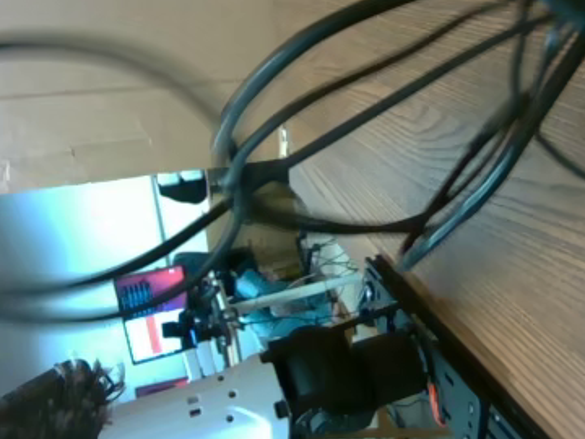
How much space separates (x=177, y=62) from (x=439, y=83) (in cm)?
56.0

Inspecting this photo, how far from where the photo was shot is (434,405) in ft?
1.512

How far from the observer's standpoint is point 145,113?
88.3 cm

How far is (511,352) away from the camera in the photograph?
1.284 feet

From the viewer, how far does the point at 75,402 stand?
90 millimetres

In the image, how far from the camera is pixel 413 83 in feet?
1.524

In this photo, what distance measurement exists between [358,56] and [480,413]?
0.381 meters

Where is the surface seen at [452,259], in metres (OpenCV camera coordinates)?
(0.141, 0.035, 0.451)

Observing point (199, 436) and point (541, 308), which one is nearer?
point (541, 308)

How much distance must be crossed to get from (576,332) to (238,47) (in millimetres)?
723

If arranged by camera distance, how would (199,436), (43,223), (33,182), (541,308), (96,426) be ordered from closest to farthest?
(96,426) → (541,308) → (199,436) → (33,182) → (43,223)

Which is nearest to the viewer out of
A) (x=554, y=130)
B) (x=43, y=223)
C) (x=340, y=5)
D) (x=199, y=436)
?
(x=554, y=130)

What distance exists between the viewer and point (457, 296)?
45.6cm

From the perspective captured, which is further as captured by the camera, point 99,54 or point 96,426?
point 99,54

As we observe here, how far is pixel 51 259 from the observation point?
2.577 m

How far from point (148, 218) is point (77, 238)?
316mm

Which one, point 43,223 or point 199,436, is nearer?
point 199,436

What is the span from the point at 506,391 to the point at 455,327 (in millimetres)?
76

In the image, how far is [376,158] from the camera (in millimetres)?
575

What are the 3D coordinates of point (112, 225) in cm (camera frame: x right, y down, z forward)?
(-80.9, 2.3, 257.6)

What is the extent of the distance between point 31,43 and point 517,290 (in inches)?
30.36

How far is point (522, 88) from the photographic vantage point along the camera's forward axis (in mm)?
327

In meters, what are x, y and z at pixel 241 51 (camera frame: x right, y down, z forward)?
(-0.082, -0.280, 0.889)
